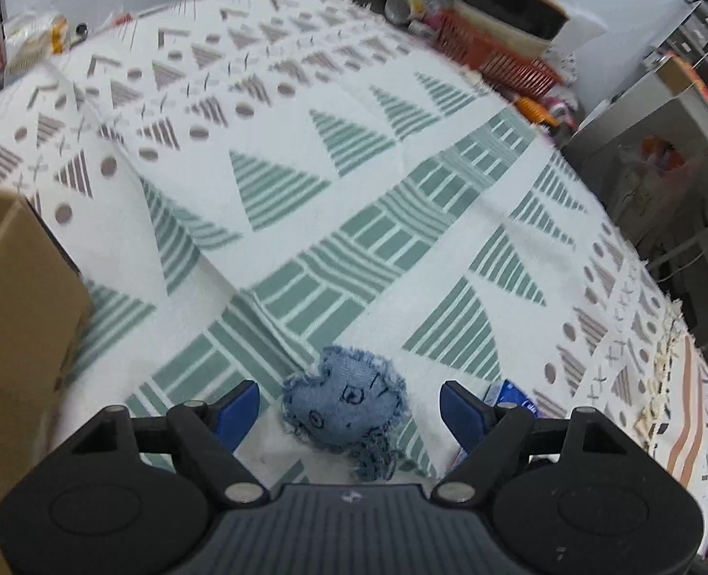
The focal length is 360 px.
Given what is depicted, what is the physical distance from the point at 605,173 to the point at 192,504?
2.914 feet

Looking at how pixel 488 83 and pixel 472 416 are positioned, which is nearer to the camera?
pixel 472 416

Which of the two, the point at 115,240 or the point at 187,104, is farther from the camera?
the point at 187,104

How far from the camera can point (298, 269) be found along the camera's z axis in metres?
0.209

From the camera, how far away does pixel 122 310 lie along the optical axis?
0.171 metres

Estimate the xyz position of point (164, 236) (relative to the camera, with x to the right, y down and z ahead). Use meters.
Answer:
(-0.109, -0.030, 0.188)

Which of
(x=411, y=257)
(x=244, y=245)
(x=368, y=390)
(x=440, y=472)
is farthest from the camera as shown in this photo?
(x=411, y=257)

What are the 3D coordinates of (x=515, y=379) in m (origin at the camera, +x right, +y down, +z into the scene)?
(0.108, 0.061, 0.220)

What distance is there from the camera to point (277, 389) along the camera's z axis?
175 millimetres

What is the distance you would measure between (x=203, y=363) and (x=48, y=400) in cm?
8.7

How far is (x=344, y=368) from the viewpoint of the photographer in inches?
5.91

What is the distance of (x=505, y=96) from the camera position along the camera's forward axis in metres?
0.433

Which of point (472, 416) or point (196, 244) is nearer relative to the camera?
point (472, 416)

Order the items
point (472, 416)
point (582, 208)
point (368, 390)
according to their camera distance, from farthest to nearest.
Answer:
point (582, 208) > point (368, 390) > point (472, 416)

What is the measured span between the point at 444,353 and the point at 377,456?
0.254 feet

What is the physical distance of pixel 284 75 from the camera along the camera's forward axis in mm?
290

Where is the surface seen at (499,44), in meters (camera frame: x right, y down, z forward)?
(0.187, -0.313, 0.361)

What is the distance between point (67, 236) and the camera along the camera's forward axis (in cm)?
17.4

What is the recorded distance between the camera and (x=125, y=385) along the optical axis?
6.11 inches

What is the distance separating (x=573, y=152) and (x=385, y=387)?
0.589 metres

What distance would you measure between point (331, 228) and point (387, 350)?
0.089m

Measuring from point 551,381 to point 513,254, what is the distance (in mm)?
104

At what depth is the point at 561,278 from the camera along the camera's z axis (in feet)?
0.893
